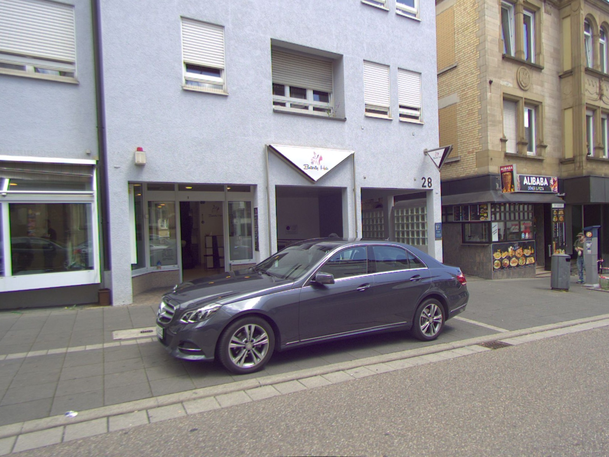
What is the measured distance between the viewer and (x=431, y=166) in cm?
1151

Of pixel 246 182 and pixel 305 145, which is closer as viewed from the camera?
pixel 246 182

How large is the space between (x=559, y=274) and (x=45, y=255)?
14642 mm

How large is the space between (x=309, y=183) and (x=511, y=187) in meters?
7.38

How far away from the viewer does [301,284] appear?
4602mm

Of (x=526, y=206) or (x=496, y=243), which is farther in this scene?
(x=526, y=206)

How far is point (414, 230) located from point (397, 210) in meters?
1.03

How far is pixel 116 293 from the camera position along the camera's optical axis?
298 inches

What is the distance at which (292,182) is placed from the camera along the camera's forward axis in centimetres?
931

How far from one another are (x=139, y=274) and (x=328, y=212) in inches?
385

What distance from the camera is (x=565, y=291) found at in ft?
32.8

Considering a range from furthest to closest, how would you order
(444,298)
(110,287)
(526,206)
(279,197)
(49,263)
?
(279,197) > (526,206) > (49,263) > (110,287) > (444,298)

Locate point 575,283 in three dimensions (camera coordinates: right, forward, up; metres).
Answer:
(8.73, 11.63, -1.69)

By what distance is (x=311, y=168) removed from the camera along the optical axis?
30.7ft

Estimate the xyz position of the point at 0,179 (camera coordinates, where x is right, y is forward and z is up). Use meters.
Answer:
(-5.62, 7.22, 0.86)

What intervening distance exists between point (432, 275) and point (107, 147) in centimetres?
643

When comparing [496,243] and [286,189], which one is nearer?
[496,243]

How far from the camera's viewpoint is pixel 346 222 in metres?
10.1

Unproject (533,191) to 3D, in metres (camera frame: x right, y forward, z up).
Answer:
(8.44, 13.45, 1.30)

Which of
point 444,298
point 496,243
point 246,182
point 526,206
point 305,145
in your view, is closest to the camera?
point 444,298

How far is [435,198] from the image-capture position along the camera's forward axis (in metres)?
11.6

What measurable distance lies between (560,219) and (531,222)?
112 cm

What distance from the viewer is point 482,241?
1275cm
